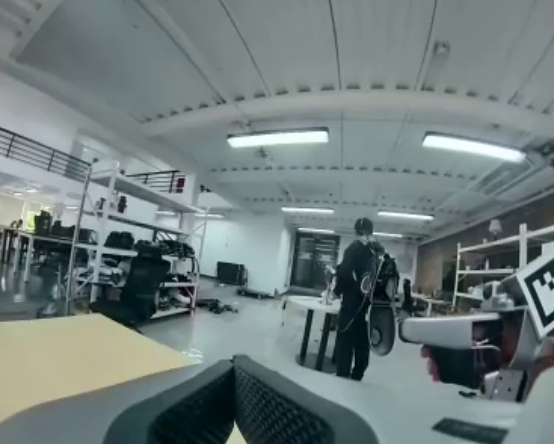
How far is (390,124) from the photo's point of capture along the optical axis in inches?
100.42

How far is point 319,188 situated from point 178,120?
307.3 cm

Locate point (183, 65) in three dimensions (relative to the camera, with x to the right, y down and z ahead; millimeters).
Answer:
(-812, -1515, 1839)

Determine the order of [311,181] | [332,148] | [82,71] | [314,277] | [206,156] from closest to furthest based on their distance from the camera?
[82,71] < [332,148] < [206,156] < [311,181] < [314,277]

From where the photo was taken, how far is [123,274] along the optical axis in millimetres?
2181

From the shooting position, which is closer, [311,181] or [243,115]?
[243,115]

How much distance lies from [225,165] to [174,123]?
61.62 inches

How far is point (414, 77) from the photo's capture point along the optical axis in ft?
5.904

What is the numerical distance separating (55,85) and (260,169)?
10.994 feet

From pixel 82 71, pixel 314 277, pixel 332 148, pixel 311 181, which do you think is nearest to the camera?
pixel 82 71

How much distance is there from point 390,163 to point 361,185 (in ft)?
3.154

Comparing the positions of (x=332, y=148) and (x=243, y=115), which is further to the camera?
(x=332, y=148)

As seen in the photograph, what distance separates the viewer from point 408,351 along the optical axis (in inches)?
128.26

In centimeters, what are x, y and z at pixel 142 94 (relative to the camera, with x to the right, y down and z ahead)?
(-146.3, -152.6, 217.1)

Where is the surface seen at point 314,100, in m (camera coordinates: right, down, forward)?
(0.394, -1.182, 2.148)

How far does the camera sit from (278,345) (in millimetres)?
2841

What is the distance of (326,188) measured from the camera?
4760mm

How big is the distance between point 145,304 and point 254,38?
247.1 cm

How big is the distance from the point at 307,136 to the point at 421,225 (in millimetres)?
4888

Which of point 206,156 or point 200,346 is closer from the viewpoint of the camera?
point 200,346

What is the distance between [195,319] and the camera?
325.9 cm

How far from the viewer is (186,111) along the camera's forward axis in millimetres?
2556

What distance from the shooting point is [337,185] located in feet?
14.916
